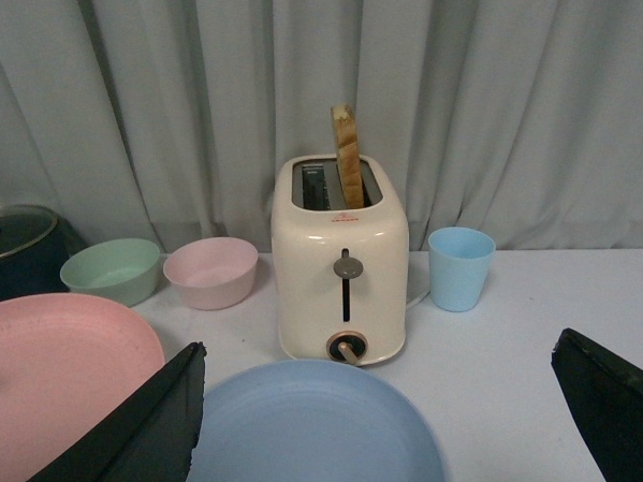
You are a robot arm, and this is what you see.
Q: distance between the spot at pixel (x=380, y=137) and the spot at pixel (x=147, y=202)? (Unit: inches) They're about 12.9 in apart.
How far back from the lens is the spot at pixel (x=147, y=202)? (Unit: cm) Around 59.2 cm.
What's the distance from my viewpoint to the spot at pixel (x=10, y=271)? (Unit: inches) Around 19.4 in.
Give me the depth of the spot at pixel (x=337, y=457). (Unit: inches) Around 13.5 in.
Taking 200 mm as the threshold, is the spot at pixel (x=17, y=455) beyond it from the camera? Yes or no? Yes.
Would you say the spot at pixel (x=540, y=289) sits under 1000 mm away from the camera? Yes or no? Yes.
